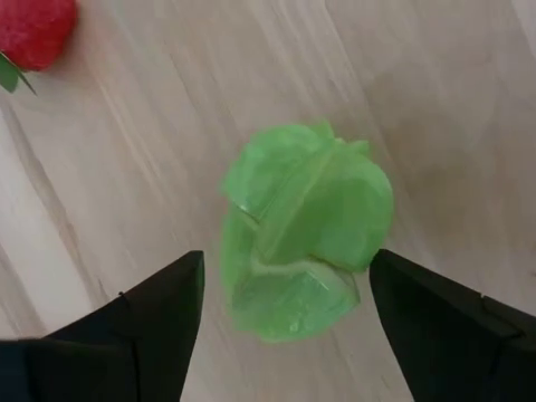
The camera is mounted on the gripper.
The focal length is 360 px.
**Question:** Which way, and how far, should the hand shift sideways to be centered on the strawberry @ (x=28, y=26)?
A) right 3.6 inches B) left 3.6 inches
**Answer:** B)

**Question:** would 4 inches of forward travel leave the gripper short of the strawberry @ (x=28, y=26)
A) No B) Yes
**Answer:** A)

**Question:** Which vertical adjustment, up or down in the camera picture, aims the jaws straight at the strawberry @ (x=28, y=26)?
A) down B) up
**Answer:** B)

